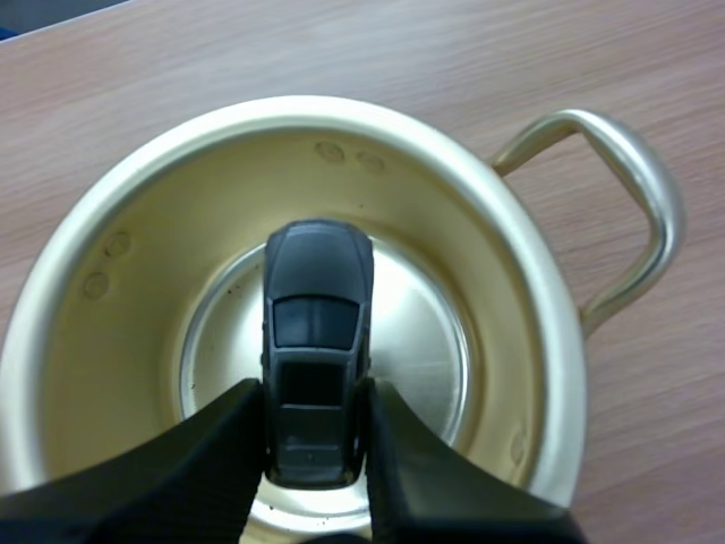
1. Work out how far the loop handle at x=633, y=215 is from the small dark grey toy car at x=317, y=339. Tell me briefly.
About 6.1 inches apart.
2. is the small dark grey toy car at x=317, y=339 closer than 5.1 inches to the camera
yep
3. Depth of the loop handle at x=633, y=215 from the viewer? Tell me briefly.
Looks like 7.2 inches.
4. Q: distance between the spot at x=156, y=58 and the spot at x=48, y=113? Tell me briefly.
Looks like 2.6 inches.
5. Give the range difference of the spot at x=156, y=58 relative to the spot at x=54, y=281. Tell me briefly.
Roughly 4.2 inches farther from the camera.
6. Work out how far the spot at x=54, y=281 is from the spot at x=443, y=118. Answer in a sentence.
I'd say 6.6 inches.
7. So how far away from us is the spot at x=58, y=163 in this picture? Answer in a sentence.
I'd estimate 8.9 inches.
8. what is distance between the spot at x=75, y=138 and the spot at x=50, y=168
Tell me briefly.
About 0.8 inches apart.
